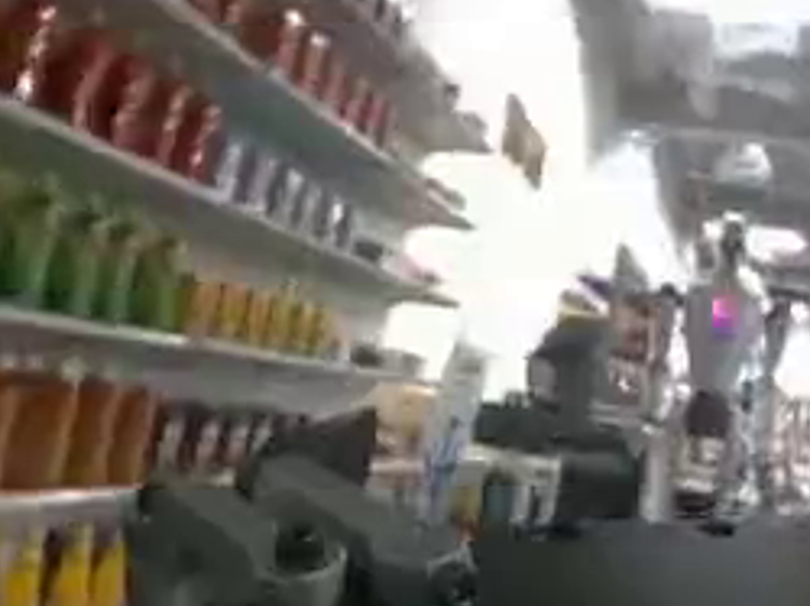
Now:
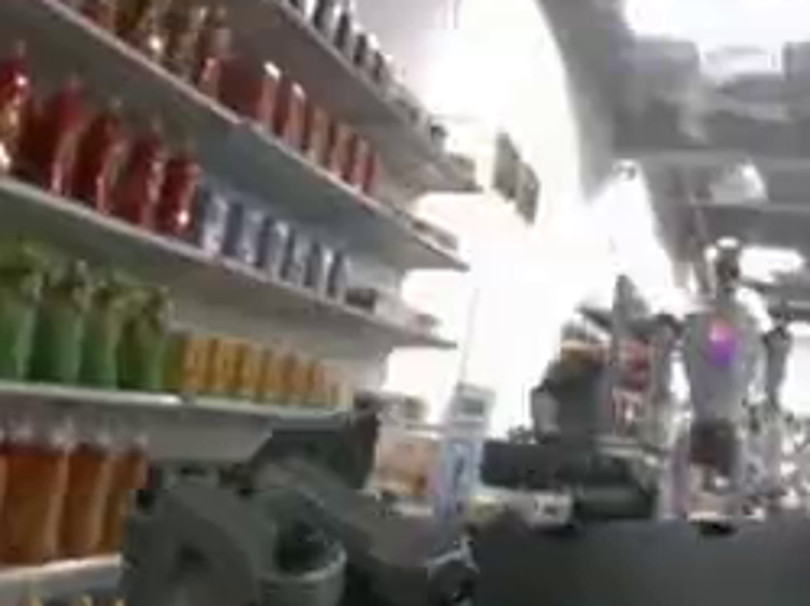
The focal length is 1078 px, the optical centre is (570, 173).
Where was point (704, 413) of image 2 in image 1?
[699, 387]
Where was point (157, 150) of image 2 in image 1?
[176, 91]
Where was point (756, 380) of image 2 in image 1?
[753, 358]
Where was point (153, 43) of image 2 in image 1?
out of view
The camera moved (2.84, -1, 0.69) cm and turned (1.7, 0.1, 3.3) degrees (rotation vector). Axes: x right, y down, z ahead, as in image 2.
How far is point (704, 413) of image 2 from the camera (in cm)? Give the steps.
Same point in image 1: (699, 387)
Lens distortion: small
Without the rotation = (699, 387) rotated by (-1.7, -0.1, -3.3) degrees = (711, 413)
Parallax in x = 711 - 704 = 7 px, too small to triangulate
Estimated depth: about 383.1 cm
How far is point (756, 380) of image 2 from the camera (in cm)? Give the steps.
Same point in image 1: (753, 358)
Lens distortion: small
Without the rotation = (753, 358) rotated by (-1.7, -0.1, -3.3) degrees = (763, 380)
Parallax in x = 763 - 756 = 7 px, too small to triangulate
Estimated depth: about 408.7 cm
